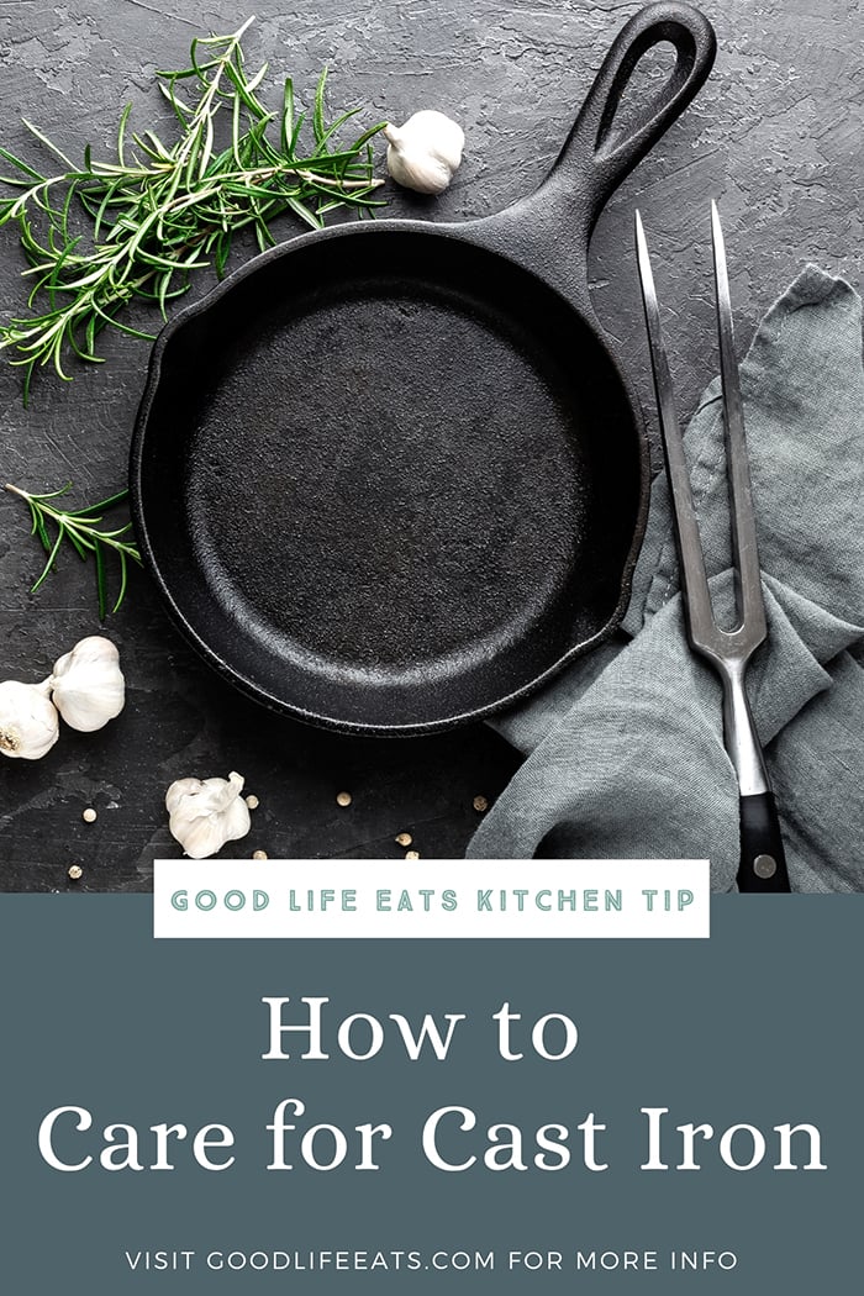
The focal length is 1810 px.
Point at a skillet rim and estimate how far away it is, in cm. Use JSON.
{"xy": [257, 265], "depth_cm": 82.9}
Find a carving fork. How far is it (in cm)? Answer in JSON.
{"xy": [744, 570], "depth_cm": 84.3}
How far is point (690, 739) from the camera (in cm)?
83.5
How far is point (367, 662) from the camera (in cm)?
89.3
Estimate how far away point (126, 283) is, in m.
0.867
